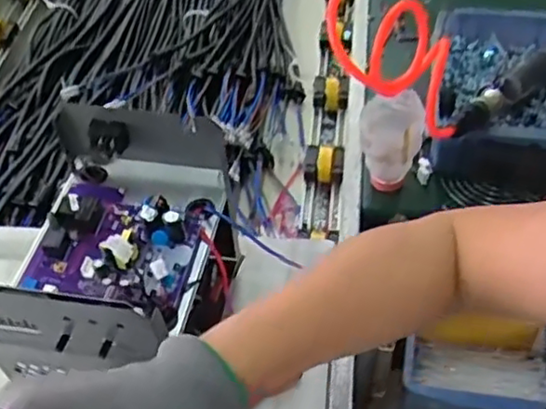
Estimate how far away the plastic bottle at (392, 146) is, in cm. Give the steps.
Opposite edges: (392, 96), (392, 192)
Real size ≈ 10.5 cm
Apparent size = 192 - 96 = 96 px
Focal length ≈ 640 px
Depth = focal length * real size / apparent size = 640 * 10.5 / 96 = 70.0 cm
